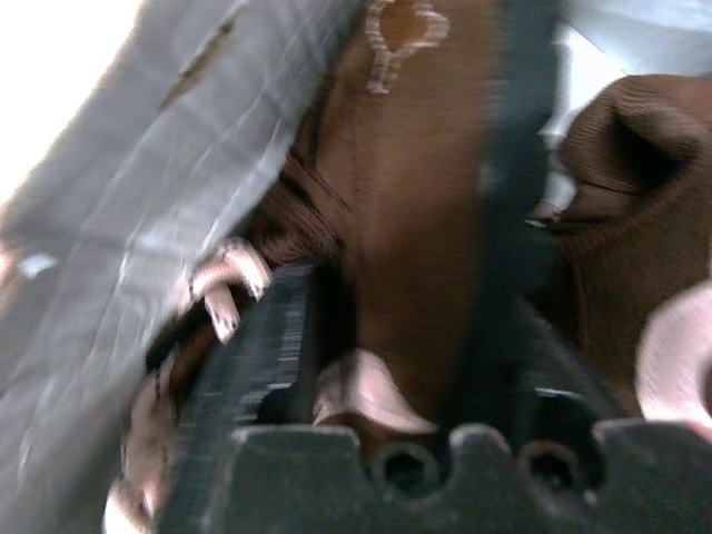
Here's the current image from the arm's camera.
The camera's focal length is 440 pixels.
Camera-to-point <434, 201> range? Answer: 7.6 centimetres
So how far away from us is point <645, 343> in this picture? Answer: 9.0 centimetres
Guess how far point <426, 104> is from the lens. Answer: 7.8 centimetres
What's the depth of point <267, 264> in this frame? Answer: 9.6 centimetres
